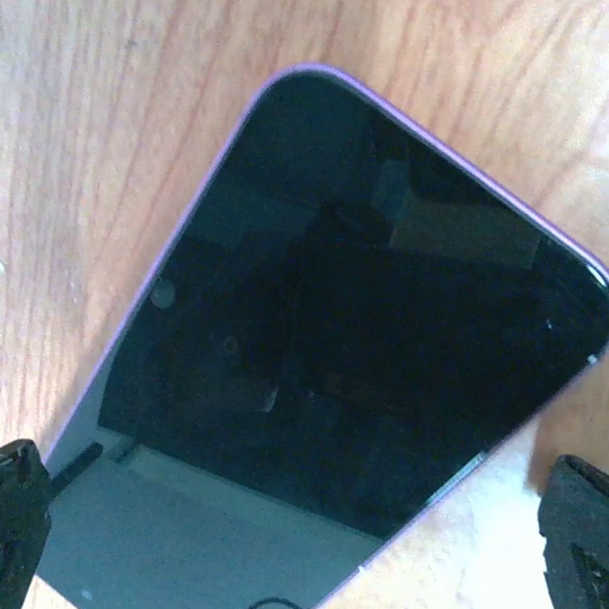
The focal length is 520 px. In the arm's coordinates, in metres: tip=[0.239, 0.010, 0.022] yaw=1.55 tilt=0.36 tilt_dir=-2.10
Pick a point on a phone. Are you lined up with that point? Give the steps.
Phone: pixel (357, 311)
Spot straight below the gripper: (316, 437)
Gap right in the image ≈ 0.007 m
Gap up in the image ≈ 0.028 m
Image right, in the arm's axes = (cos(yaw), sin(yaw)) = (cos(1.55), sin(1.55)) = (0.021, 1.000)
Image up, in the arm's axes = (-sin(yaw), cos(yaw)) = (-1.000, 0.021)
Move = gap right × image right + gap up × image up = 0.007 × (0.021, 1.000) + 0.028 × (-1.000, 0.021) = (-0.028, 0.008) m
Target = tip + move = (0.239, 0.010) + (-0.028, 0.008) = (0.211, 0.018) m
Length of the move = √((-0.028)² + 0.008²) = 0.029 m
Lined up (within 0.02 m)? 0.029 ≥ 0.02, so no
